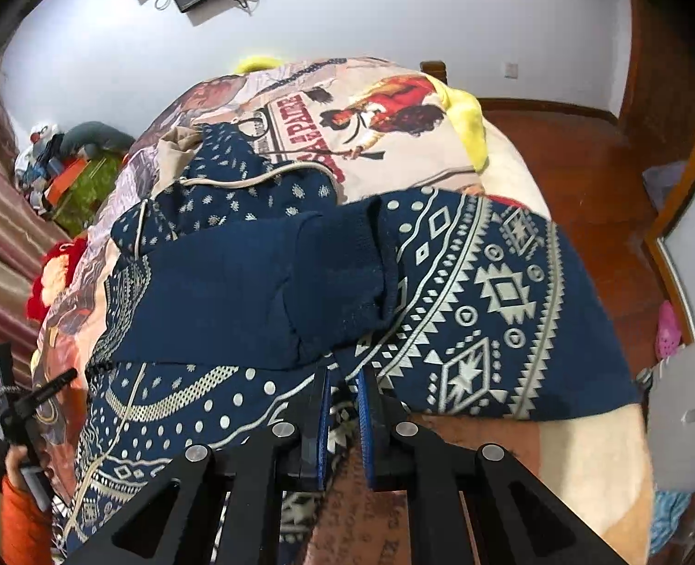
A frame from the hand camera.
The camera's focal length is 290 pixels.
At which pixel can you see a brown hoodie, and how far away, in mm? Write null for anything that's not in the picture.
null
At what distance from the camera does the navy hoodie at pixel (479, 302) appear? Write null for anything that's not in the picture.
approx. 144 millimeters
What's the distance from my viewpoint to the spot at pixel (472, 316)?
approx. 142 millimeters
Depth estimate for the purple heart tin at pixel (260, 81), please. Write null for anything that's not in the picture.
null
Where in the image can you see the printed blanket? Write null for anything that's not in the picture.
(387, 113)
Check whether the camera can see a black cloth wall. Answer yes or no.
no
